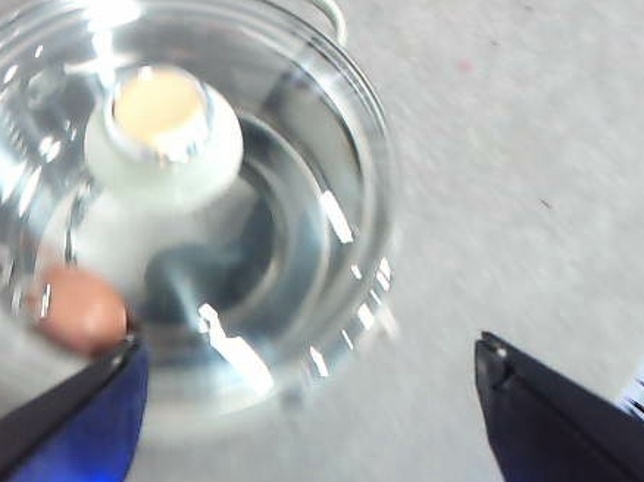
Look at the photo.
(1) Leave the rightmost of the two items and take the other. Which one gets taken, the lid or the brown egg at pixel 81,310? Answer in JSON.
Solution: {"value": "the brown egg"}
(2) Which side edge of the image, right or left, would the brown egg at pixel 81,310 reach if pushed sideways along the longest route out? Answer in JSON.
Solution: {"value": "right"}
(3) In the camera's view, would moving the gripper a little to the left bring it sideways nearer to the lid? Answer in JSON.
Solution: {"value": "yes"}
